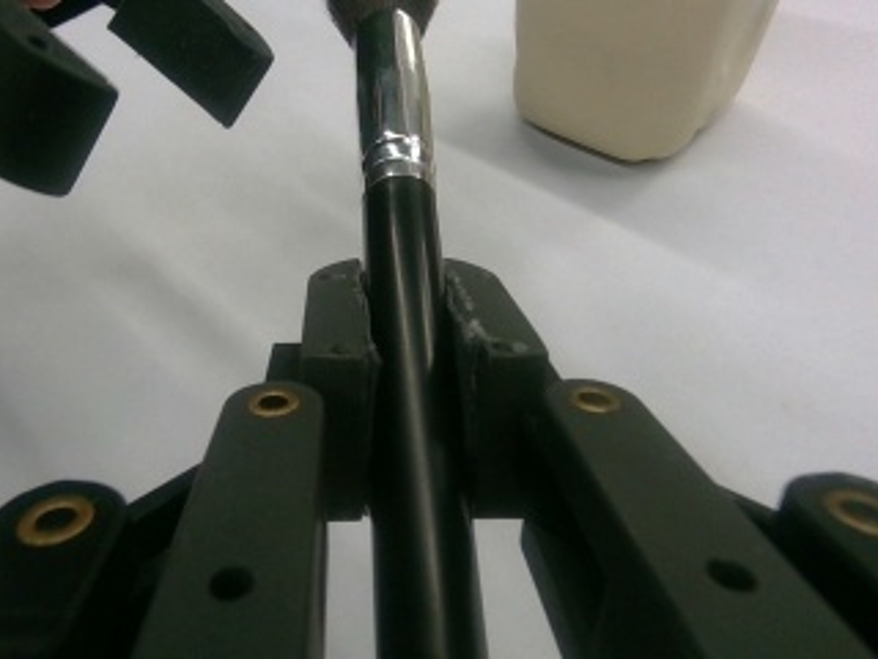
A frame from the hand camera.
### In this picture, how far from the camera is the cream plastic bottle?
Around 22.4 centimetres.

